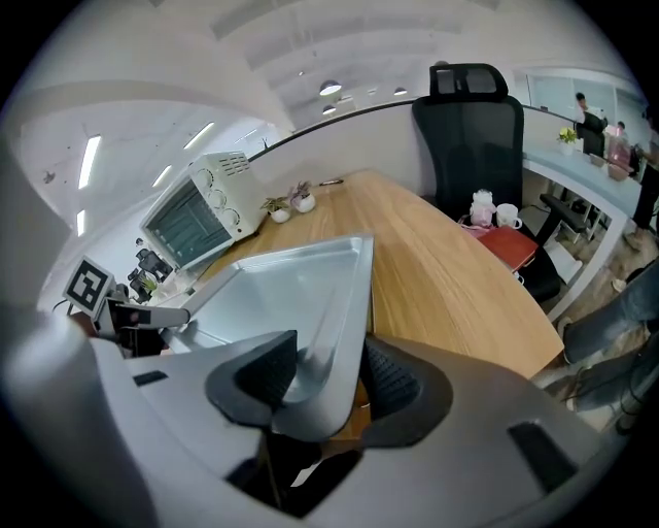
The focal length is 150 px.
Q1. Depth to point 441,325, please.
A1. 11.0 cm.

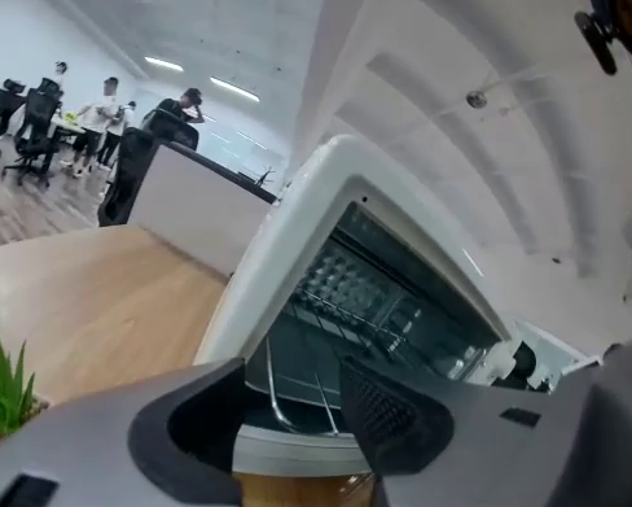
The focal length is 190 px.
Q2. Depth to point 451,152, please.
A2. 294.9 cm.

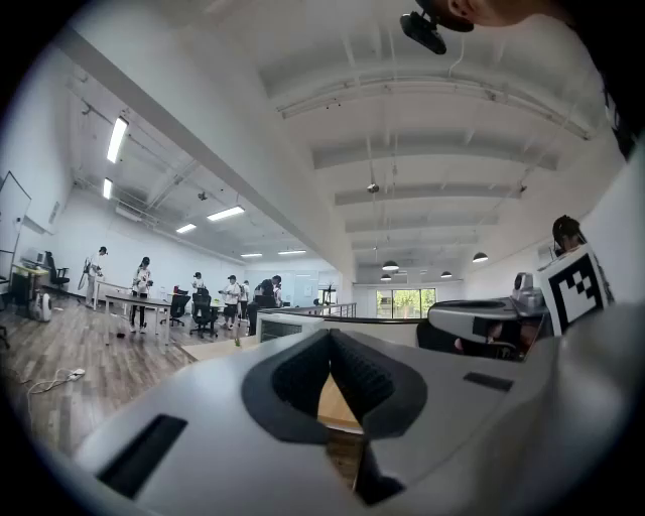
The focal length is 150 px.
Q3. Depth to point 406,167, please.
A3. 255.8 cm.

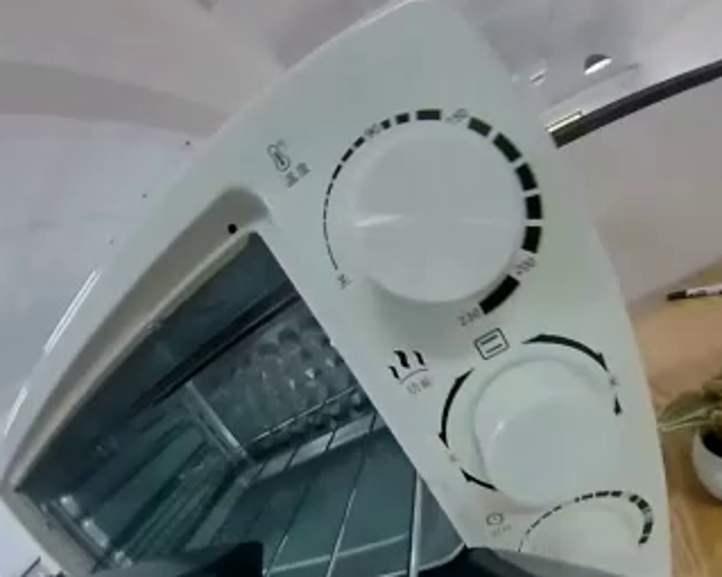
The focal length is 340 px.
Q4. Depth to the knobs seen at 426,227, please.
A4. 7.7 cm.

